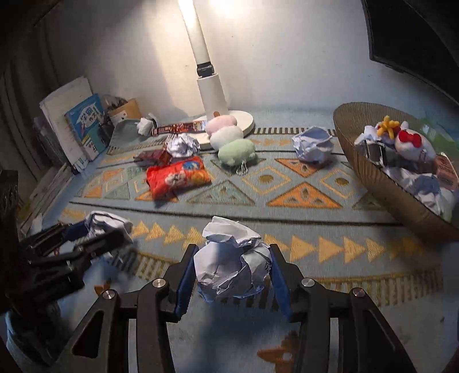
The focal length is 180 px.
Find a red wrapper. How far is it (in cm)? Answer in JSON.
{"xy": [185, 174], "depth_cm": 22.5}
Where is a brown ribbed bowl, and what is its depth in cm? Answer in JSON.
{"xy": [351, 117], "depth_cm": 20.2}
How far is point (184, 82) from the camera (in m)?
0.368
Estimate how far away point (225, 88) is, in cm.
36.5
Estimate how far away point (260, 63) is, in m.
0.299
